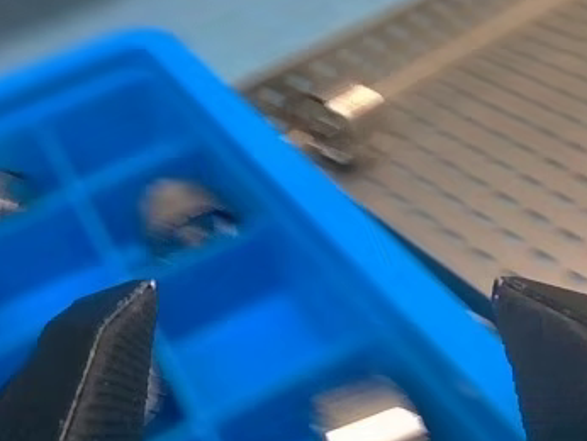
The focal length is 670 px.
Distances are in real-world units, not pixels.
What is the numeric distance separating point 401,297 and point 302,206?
47 mm

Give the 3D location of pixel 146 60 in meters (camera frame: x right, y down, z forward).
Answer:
(-0.062, -0.067, 0.281)

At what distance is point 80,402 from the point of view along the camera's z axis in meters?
0.07

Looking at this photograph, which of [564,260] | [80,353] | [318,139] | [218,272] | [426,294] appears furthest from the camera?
[318,139]

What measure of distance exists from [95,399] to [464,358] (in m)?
0.10

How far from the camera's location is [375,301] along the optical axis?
177mm

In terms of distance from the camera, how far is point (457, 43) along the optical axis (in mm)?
381

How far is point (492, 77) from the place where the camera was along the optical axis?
35.2 centimetres

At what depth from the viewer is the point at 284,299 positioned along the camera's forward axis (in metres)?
0.23

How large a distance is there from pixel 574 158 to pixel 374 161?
86 mm

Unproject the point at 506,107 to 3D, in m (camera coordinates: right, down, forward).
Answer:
(0.102, -0.054, 0.331)

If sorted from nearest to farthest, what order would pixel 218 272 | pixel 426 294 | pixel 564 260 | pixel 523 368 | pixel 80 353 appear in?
pixel 80 353 < pixel 523 368 < pixel 426 294 < pixel 218 272 < pixel 564 260

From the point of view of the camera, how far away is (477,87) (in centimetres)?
34.7

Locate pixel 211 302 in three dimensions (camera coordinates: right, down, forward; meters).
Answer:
(-0.027, 0.027, 0.218)

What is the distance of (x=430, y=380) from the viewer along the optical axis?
16.3cm

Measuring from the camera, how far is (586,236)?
0.26 metres

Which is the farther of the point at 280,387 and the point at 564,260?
the point at 564,260

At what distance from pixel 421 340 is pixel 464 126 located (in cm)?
18.3

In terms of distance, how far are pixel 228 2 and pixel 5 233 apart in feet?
0.94

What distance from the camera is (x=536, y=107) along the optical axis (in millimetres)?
328

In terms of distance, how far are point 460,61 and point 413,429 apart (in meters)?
0.25

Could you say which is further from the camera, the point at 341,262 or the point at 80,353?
the point at 341,262

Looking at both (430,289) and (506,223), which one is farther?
(506,223)
